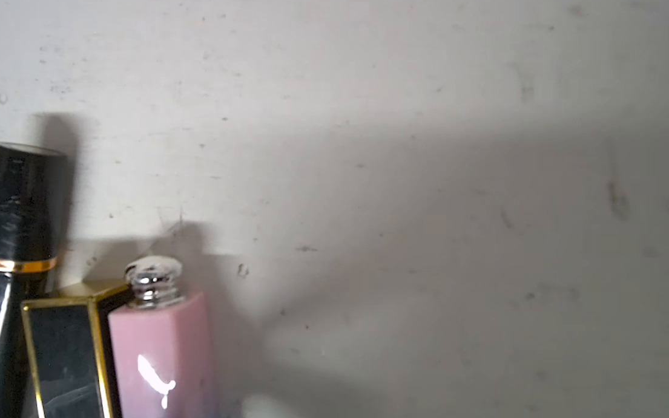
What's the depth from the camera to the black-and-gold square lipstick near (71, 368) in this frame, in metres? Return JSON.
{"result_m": 0.097}
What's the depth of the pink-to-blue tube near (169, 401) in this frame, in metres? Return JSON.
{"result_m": 0.097}
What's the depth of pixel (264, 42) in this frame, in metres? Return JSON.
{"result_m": 0.107}
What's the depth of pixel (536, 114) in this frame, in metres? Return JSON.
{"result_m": 0.103}
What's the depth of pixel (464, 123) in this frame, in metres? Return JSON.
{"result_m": 0.104}
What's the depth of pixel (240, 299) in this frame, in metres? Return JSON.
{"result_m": 0.112}
